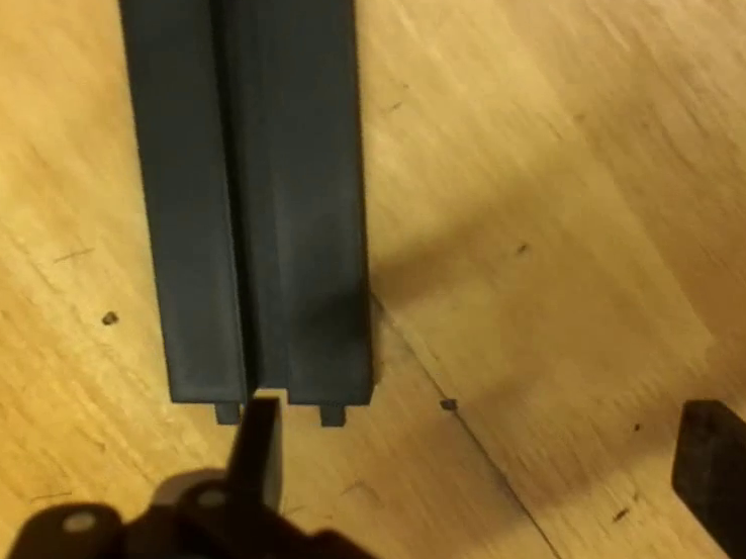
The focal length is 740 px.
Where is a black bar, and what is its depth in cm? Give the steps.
Location: (258, 176)
Edges: (143, 195), (363, 182)
Apparent span = sqrt((363 - 143)^2 + (195 - 182)^2) = 220 px
Real span ≈ 6.3 cm
Distance = focal length * real span / apparent span = 740 * 6.3 / 220 = 21.2 cm
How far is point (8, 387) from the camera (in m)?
0.257
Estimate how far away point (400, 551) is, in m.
0.253
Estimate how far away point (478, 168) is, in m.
0.212
